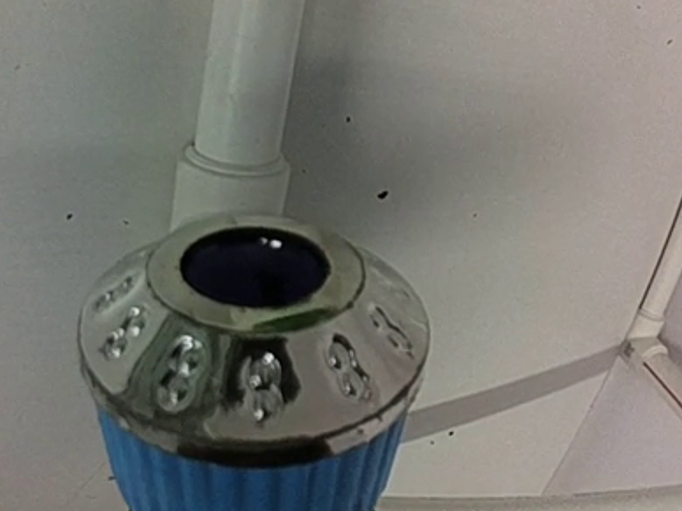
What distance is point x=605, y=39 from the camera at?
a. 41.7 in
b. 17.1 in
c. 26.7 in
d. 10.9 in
d
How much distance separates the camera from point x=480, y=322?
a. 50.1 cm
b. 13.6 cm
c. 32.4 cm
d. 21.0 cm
c
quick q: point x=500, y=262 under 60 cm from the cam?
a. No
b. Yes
b
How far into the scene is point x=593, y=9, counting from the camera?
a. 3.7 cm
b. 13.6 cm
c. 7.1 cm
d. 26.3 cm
d
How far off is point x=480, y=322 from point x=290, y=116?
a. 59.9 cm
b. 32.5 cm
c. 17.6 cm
c
